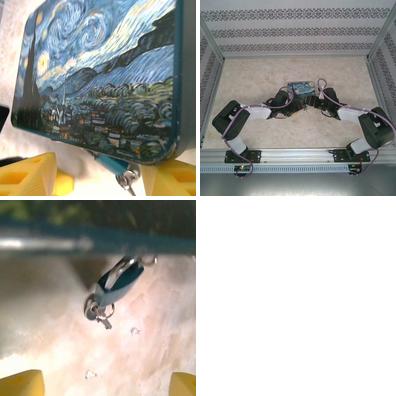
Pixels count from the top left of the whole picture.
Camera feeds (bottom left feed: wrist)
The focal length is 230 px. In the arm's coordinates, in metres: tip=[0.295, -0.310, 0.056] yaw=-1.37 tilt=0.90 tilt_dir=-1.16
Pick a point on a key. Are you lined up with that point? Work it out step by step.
Key: pixel (104, 322)
Spot straight below the gripper: (46, 351)
Error right in the image: about 0.045 m
Error up in the image: about 0.003 m
Image right, in the arm's axes = (cos(yaw), sin(yaw)) = (cos(-1.37), sin(-1.37)) = (0.199, -0.980)
Image up, in the arm's axes = (-sin(yaw), cos(yaw)) = (0.980, 0.199)
Move = error right * image right + error up * image up = 0.045 * (0.199, -0.980) + 0.003 * (0.980, 0.199) = (0.012, -0.044) m
New position = tip + move = (0.295, -0.310) + (0.012, -0.044) = (0.307, -0.354) m
Distance to move = sqrt(0.012^2 + (-0.044)^2) = 0.046 m
Lined up (within 0.02 m)? 0.046 >= 0.02, so no
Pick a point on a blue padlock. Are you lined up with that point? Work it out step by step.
Blue padlock: pixel (118, 282)
Spot straight below the gripper: (46, 351)
Error right in the image: about 0.024 m
Error up in the image: about 0.037 m
Image right, in the arm's axes = (cos(yaw), sin(yaw)) = (cos(-1.37), sin(-1.37)) = (0.199, -0.980)
Image up, in the arm's axes = (-sin(yaw), cos(yaw)) = (0.980, 0.199)
Move = error right * image right + error up * image up = 0.024 * (0.199, -0.980) + 0.037 * (0.980, 0.199) = (0.041, -0.016) m
New position = tip + move = (0.295, -0.310) + (0.041, -0.016) = (0.336, -0.326) m
Distance to move = sqrt(0.041^2 + (-0.016)^2) = 0.044 m
Lined up (within 0.02 m)? 0.044 >= 0.02, so no
